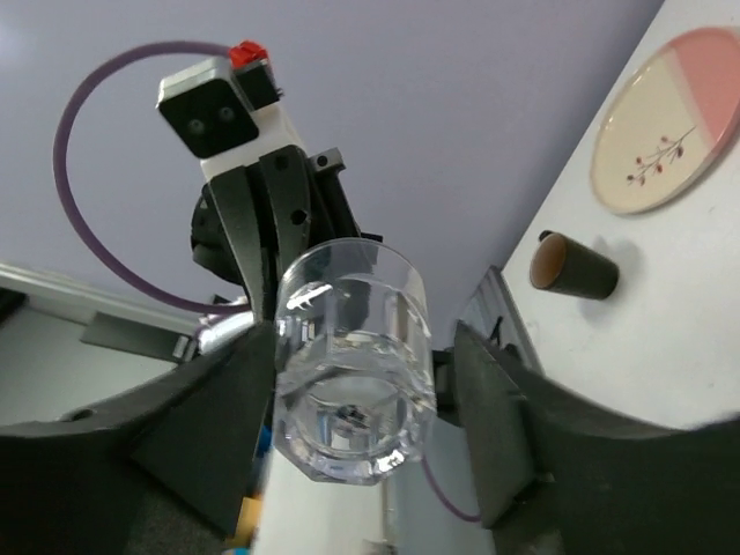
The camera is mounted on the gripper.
camera-to-spot at <74, 137> distance	70.2 centimetres
camera-to-spot at <135, 331> distance	90.6 centimetres
camera-to-spot at <511, 334> distance	68.8 centimetres
